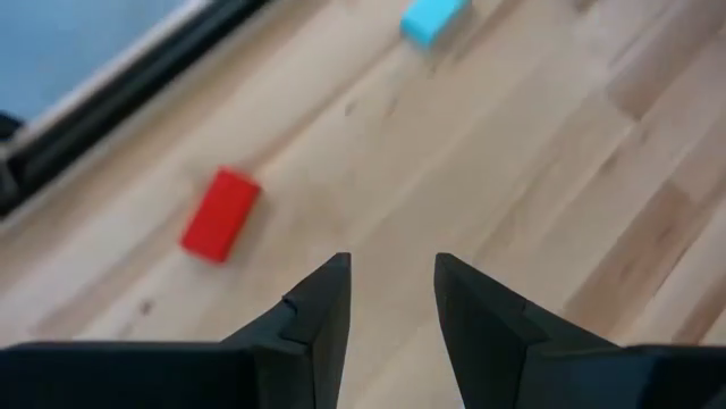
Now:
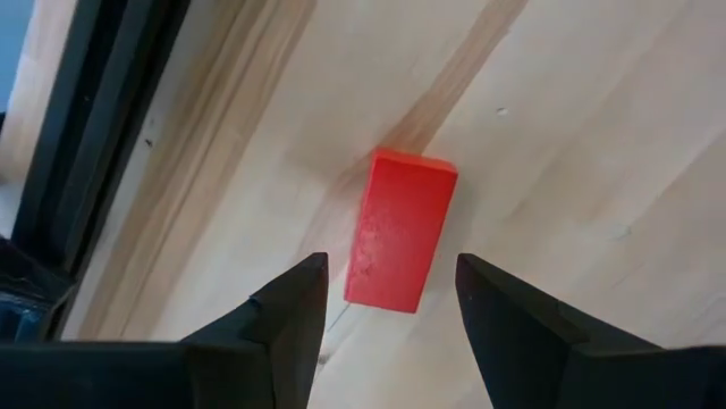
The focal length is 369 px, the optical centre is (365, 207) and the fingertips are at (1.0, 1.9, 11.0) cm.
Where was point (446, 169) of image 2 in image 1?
[255, 185]
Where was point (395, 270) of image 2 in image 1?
[216, 236]
